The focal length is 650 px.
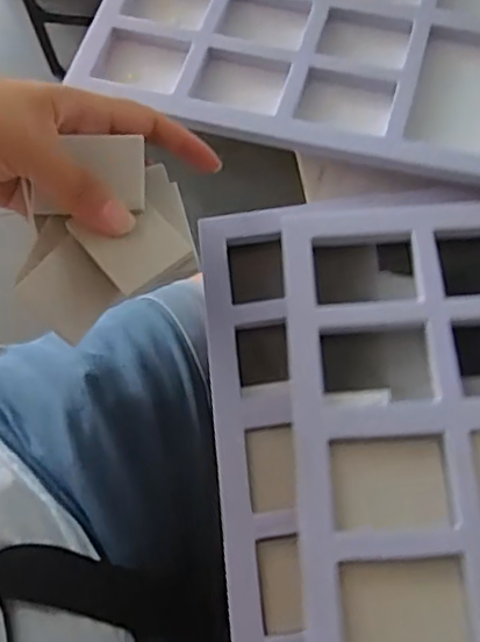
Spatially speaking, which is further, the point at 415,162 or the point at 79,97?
the point at 415,162

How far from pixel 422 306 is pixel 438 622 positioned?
0.446ft

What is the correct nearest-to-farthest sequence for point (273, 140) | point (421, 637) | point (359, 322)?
point (421, 637)
point (359, 322)
point (273, 140)

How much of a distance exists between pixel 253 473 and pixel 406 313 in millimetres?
108

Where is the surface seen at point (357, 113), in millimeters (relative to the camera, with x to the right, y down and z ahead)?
(68, -121, 364)

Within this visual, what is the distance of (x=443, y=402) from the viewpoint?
31.0 cm

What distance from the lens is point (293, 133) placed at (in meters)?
0.36

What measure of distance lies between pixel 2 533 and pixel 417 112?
11.84 inches

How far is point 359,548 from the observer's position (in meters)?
0.29

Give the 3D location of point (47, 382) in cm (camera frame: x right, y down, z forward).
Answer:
(-11.5, 3.4, 41.2)

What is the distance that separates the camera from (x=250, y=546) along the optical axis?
32.6cm

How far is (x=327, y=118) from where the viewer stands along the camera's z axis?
0.37 m

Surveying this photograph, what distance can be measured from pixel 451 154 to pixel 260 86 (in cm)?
12.1

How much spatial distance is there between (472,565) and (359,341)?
0.11 m

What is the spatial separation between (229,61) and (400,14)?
11.2cm

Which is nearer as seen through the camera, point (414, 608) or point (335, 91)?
point (414, 608)

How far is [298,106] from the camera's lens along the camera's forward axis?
36.9cm

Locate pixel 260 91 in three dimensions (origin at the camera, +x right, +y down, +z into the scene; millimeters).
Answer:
(12, -138, 377)

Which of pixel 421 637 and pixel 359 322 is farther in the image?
pixel 359 322

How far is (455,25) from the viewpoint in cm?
37.7

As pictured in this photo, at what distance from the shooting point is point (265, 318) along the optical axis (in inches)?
13.92

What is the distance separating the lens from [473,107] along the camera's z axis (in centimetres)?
35.1

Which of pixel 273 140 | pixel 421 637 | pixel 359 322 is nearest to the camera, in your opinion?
pixel 421 637
